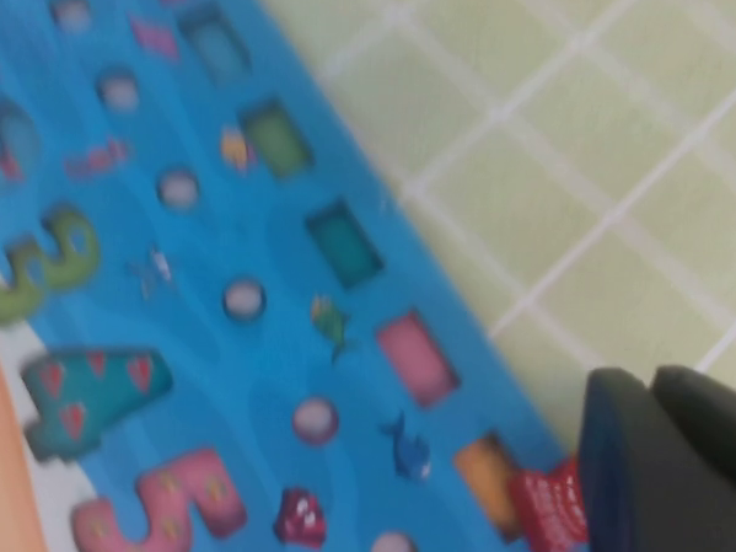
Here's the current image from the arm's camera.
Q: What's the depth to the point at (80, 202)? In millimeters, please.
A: roughly 212 millimetres
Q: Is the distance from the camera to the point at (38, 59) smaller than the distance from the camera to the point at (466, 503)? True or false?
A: false
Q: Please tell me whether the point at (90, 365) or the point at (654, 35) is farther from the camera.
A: the point at (654, 35)
